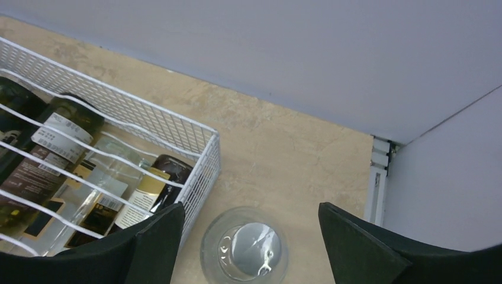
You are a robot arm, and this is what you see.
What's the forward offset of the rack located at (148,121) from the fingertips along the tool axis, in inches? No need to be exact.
8 in.

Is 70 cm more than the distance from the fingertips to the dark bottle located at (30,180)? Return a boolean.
True

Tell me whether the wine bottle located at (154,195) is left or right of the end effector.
Left.

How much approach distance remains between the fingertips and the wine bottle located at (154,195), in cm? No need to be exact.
11 cm.

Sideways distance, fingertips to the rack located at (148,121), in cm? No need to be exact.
14 cm left.

